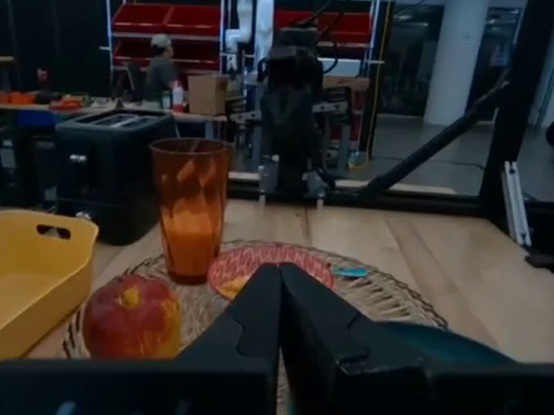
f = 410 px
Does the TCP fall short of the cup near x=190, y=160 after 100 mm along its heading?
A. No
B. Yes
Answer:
B
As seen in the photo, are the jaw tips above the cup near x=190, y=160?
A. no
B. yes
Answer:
A
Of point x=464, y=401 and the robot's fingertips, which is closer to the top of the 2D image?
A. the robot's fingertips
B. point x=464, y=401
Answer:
A
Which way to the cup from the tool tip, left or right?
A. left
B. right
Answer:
A
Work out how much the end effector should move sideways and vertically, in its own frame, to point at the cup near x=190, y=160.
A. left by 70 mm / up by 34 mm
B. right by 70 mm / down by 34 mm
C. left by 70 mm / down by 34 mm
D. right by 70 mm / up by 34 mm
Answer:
C
